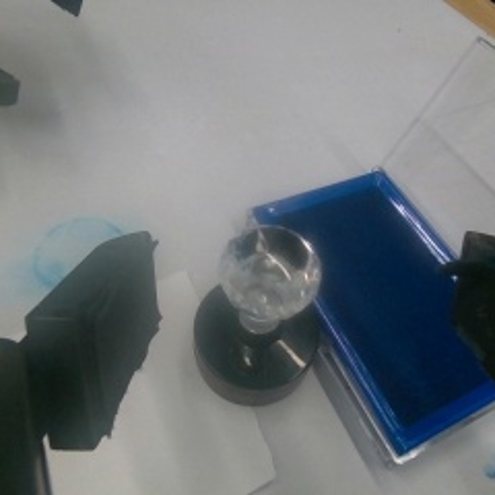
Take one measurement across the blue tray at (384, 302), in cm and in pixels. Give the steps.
Actual span ≈ 13.3 cm
Edge pixels: (326, 186), (460, 423)
Span in the image = √((460 − 326)² + (423 − 186)²) = 272 px
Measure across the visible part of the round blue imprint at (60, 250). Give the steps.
Actual span ≈ 4.3 cm
Edge pixels: (34, 271), (103, 219)
Span in the image = √((103 − 34)² + (271 − 219)²) = 86 px
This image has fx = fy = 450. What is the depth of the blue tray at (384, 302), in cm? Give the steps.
Depth = focal length × actual span ÷ span in the image = 450 × 13.3 ÷ 272 = 22.0 cm
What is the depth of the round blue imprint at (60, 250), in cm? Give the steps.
Depth = focal length × actual span ÷ span in the image = 450 × 4.3 ÷ 86 = 22.5 cm
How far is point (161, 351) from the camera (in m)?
0.200
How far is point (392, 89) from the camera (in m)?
0.341
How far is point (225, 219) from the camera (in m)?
0.248
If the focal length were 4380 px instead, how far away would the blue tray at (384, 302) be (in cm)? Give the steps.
Depth = focal length × actual span ÷ span in the image = 4380 × 13.3 ÷ 272 = 214.2 cm
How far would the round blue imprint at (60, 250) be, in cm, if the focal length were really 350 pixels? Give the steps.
Depth = focal length × actual span ÷ span in the image = 350 × 4.3 ÷ 86 = 17.5 cm
